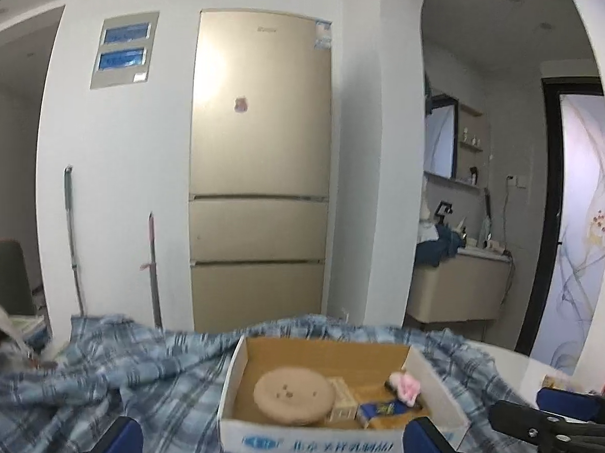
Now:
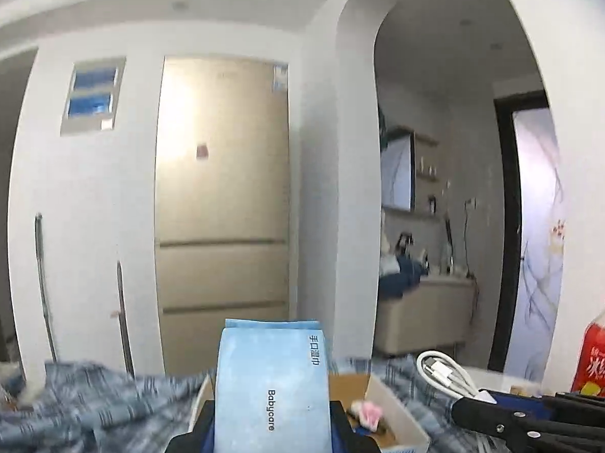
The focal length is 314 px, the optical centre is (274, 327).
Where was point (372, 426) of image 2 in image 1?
[410, 401]
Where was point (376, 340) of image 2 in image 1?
[409, 308]
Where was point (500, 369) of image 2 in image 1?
[527, 353]
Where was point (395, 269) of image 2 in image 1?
[433, 236]
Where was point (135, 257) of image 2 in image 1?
[168, 209]
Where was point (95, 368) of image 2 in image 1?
[123, 322]
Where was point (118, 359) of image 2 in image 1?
[148, 312]
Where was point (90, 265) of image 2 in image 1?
[122, 216]
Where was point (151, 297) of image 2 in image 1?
[183, 249]
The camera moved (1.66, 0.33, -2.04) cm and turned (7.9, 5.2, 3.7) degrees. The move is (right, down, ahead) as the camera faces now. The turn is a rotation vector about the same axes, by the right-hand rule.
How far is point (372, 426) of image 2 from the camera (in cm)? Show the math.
Same point in image 1: (410, 401)
Lens distortion: too large to triangulate
Depth ≈ 35.5 cm
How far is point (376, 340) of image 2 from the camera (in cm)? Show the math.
Same point in image 1: (409, 308)
Lens distortion: too large to triangulate
Depth ≈ 167.2 cm
